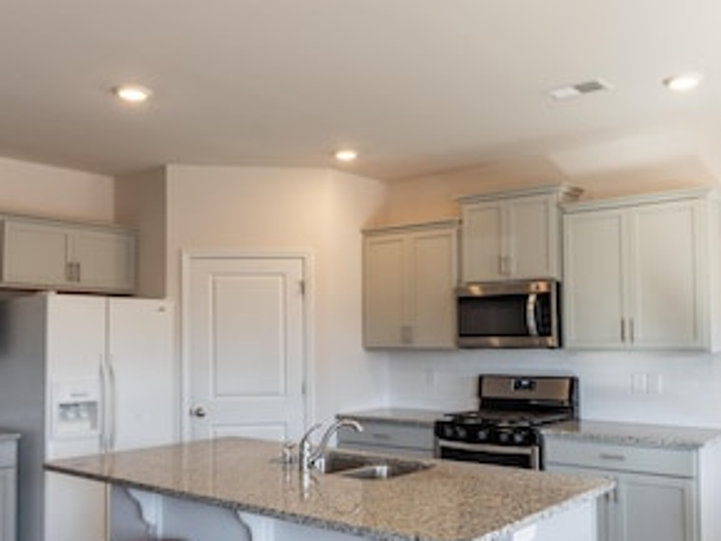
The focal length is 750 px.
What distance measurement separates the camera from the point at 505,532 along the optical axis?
190 cm

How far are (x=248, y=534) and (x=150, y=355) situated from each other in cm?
231

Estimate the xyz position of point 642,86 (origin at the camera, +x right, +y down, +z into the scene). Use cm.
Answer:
(135, -87, 362)

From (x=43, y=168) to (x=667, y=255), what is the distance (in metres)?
4.04

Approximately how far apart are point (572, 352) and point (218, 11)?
3033 millimetres

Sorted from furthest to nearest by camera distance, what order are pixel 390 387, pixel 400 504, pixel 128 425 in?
pixel 390 387
pixel 128 425
pixel 400 504

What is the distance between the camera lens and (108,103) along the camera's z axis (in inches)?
152

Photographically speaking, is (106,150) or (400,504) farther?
(106,150)

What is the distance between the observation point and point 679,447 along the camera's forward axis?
12.0ft

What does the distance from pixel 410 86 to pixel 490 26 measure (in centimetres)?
73

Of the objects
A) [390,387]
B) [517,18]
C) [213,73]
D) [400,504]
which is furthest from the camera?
[390,387]

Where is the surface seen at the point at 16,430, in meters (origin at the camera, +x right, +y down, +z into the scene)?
(-2.06, 0.96, 4.47)

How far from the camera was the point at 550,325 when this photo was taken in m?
4.49

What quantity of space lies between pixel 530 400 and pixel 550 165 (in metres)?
1.54

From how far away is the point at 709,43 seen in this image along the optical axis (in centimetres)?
312

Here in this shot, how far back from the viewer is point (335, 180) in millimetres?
5331

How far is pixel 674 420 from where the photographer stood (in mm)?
4266

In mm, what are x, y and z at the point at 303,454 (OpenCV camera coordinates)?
(-210, 685, 2715)

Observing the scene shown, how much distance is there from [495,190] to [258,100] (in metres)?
1.95

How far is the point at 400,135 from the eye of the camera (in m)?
4.47

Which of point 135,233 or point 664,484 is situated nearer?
point 664,484

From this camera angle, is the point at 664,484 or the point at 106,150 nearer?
the point at 664,484

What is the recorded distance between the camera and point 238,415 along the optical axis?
500 cm
